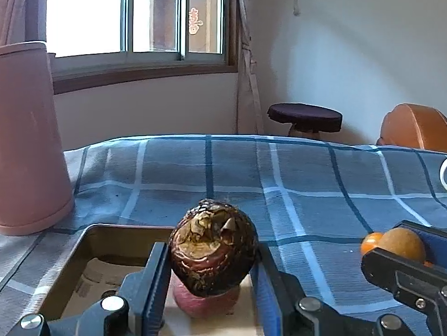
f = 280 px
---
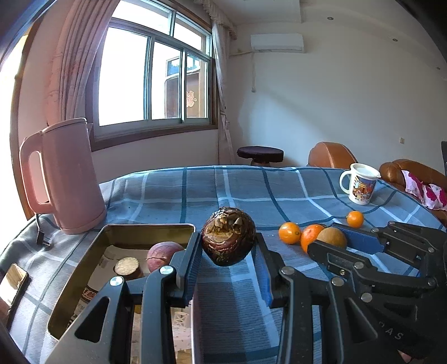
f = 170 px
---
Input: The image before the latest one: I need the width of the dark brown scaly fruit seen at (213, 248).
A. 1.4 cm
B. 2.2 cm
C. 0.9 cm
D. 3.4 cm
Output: D
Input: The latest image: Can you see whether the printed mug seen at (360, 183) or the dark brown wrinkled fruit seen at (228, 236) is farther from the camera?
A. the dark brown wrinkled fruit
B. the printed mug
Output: B
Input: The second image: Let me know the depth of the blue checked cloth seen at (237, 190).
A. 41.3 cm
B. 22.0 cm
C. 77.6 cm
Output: A
